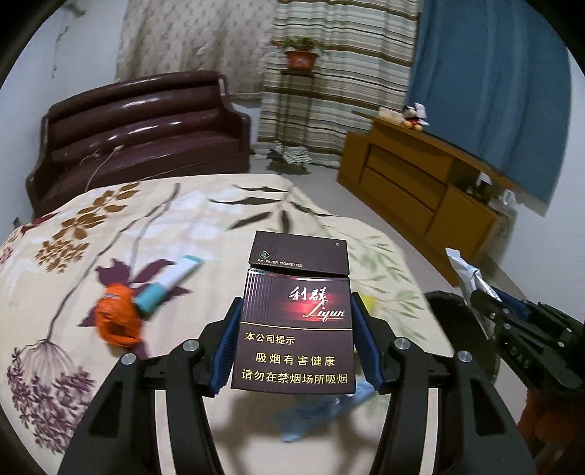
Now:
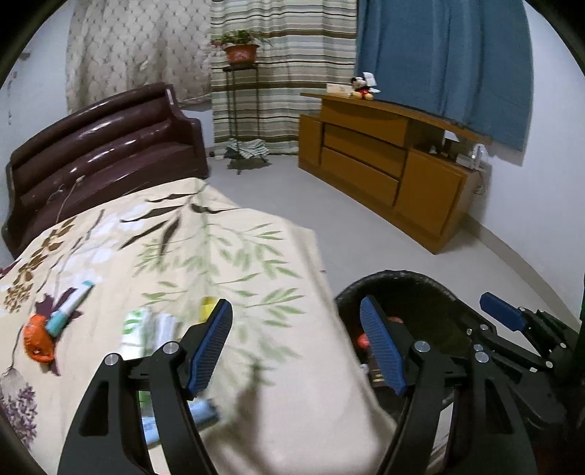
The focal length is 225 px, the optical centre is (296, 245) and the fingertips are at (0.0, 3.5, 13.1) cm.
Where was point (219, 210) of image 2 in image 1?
[322, 213]
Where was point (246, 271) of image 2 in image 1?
[375, 273]
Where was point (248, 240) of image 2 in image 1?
[367, 247]
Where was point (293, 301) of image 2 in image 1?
[415, 300]
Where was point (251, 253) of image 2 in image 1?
[374, 258]
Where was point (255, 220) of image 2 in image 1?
[364, 230]
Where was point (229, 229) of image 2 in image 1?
[346, 234]
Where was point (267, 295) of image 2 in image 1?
[397, 294]
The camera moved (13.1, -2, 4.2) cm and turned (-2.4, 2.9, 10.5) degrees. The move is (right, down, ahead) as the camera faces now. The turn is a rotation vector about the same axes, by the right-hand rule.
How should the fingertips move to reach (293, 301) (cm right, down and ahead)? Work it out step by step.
Match in image 1: (415, 300)
Lens distortion: too large to triangulate
Depth by eye: about 18.5 cm
Right of the camera = (x - centre x) * depth / focal length = (293 - 296) * 18.5 / 225 = -0.2 cm
Down from the camera = (y - centre y) * depth / focal length = (301 - 245) * 18.5 / 225 = 4.6 cm
Offset = (right, down, depth) - fingertips = (-0.2, 4.6, 18.5) - (0.0, 3.5, 13.1) = (-0.2, 1.1, 5.4) cm
Is that point where the fingertips would close? no
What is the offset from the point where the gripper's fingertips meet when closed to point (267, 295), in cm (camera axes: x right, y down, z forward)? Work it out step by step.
Match in image 1: (397, 294)
Lens distortion: too large to triangulate
Depth by eye: about 18.9 cm
Right of the camera = (x - centre x) * depth / focal length = (267 - 296) * 18.9 / 225 = -2.4 cm
Down from the camera = (y - centre y) * depth / focal length = (295 - 245) * 18.9 / 225 = 4.2 cm
Offset = (right, down, depth) - fingertips = (-2.4, 4.2, 18.9) - (0.0, 3.5, 13.1) = (-2.4, 0.7, 5.8) cm
Is that point where the fingertips would close? no
